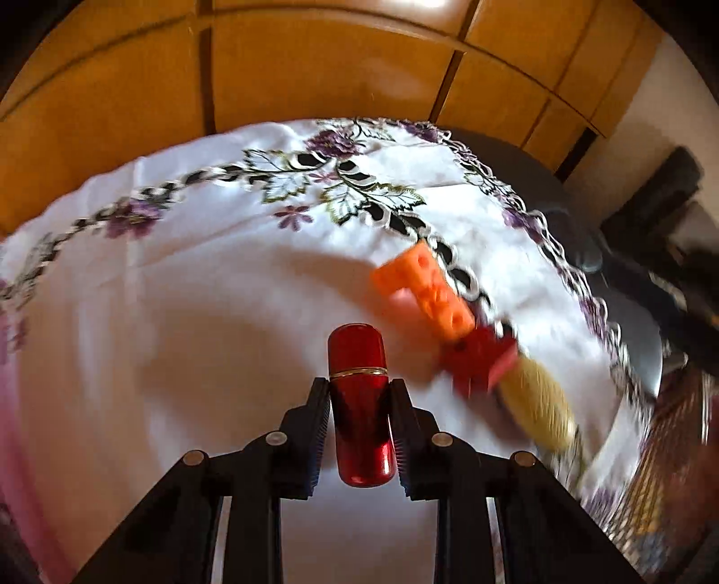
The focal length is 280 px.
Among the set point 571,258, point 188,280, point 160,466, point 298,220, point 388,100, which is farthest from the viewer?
point 388,100

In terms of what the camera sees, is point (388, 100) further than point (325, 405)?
Yes

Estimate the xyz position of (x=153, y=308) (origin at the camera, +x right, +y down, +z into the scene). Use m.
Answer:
(-0.127, -0.003, 0.138)

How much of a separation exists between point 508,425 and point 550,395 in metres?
0.034

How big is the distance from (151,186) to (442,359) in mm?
288

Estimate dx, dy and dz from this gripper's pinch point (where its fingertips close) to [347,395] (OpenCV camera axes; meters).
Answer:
(-0.004, -0.002, -0.023)

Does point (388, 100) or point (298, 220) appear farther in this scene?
point (388, 100)

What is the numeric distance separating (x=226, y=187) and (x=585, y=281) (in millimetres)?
398

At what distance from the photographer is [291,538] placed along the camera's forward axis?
9.8 centimetres

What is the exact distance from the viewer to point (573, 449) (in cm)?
14.4

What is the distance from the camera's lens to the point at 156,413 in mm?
111

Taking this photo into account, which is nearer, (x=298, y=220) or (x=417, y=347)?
(x=417, y=347)

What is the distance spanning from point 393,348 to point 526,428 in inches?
3.84

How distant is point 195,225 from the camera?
0.174 m

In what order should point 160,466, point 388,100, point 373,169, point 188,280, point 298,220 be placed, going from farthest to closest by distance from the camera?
point 388,100, point 373,169, point 298,220, point 188,280, point 160,466

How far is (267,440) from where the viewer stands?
73 millimetres

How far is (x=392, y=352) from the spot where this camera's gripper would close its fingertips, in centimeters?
3.8

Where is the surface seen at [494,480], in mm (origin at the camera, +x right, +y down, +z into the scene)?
(38, 47, 60)

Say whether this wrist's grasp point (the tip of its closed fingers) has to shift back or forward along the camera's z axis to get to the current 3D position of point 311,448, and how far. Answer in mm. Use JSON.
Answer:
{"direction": "back", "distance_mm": 57}

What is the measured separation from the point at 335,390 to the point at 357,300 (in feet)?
0.245

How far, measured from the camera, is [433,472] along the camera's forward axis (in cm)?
6.6

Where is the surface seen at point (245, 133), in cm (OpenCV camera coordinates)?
(-12.8, -20.7, 24.7)

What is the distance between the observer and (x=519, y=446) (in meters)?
0.141

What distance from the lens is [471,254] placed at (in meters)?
0.217

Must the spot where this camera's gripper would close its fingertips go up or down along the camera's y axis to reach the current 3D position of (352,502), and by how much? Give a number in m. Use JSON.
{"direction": "down", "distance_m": 0.059}

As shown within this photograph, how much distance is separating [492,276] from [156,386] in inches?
9.84

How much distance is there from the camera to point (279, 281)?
16.8 centimetres
